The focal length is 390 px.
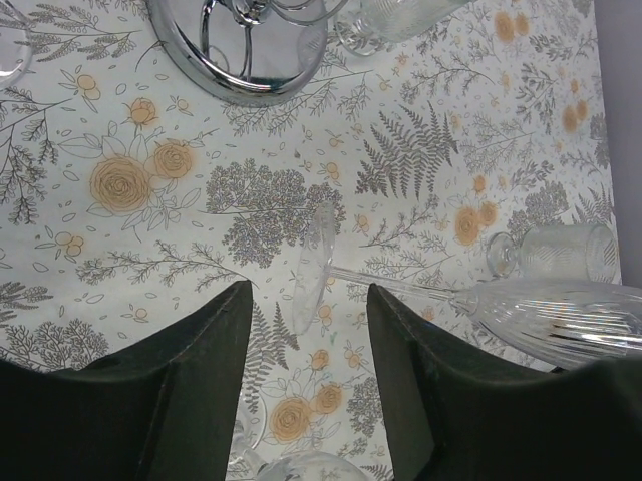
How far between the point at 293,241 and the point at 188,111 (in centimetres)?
13.4

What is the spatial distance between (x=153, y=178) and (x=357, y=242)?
0.19m

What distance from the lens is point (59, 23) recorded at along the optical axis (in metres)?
0.26

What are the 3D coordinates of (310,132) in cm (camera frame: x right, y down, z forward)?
(-0.2, -10.0, 35.3)

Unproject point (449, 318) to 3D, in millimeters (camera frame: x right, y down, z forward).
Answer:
(155, 84, 446)

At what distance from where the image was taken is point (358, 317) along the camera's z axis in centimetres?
38.1

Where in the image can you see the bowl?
(562, 316)

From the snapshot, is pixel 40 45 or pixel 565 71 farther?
pixel 565 71

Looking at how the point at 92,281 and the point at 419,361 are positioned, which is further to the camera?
the point at 92,281

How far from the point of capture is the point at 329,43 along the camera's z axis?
0.36 meters

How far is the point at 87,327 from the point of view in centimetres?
26.6

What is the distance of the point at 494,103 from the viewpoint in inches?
19.08

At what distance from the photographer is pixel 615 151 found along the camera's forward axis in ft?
2.18

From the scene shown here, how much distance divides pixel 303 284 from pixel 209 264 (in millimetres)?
86

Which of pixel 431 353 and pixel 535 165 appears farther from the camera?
pixel 535 165

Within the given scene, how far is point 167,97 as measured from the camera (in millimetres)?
291

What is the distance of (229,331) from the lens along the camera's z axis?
0.350ft

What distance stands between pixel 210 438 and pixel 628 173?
0.81 m
